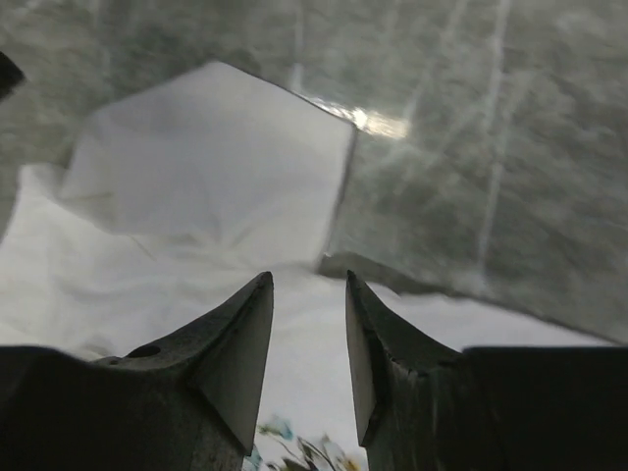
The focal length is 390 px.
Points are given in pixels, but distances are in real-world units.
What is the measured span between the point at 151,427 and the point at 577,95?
19.6 centimetres

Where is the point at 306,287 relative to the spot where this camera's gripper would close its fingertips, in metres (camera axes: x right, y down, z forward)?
(-0.004, 0.013, 0.079)

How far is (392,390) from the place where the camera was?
0.05 m

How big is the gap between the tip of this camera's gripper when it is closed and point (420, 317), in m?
0.09

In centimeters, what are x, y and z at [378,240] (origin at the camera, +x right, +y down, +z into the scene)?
(3.0, 0.4, 20.9)

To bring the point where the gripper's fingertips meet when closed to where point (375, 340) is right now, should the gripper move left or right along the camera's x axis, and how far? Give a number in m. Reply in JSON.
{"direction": "right", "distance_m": 0.017}

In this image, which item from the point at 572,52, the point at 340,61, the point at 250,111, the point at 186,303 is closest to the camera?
the point at 572,52

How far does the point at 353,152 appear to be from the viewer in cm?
20.3

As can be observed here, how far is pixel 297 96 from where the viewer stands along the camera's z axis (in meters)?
0.21

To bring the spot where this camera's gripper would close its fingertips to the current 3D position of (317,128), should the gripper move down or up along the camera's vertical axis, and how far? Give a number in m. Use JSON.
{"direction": "up", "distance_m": 0.075}

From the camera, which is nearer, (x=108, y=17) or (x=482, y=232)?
(x=482, y=232)

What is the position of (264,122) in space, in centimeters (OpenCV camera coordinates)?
(-3.2, -6.2, 21.5)

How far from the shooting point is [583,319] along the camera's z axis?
0.606 ft

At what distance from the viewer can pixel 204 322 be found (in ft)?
0.31

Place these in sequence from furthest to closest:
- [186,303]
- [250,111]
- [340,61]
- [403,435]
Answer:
[186,303], [250,111], [340,61], [403,435]

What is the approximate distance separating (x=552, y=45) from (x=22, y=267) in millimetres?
390

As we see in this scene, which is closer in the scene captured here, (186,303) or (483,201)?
(483,201)

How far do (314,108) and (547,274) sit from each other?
143 millimetres

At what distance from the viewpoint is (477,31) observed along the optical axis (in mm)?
172

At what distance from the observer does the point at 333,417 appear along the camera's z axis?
0.797 ft

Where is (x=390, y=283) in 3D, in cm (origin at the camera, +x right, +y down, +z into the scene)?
(3.7, 2.7, 21.2)

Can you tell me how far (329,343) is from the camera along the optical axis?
9.13 inches

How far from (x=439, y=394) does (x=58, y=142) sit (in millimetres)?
312

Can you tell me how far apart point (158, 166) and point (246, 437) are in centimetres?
19.2

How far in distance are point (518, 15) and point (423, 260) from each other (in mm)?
120

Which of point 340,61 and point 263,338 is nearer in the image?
point 263,338

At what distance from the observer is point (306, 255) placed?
0.736 ft
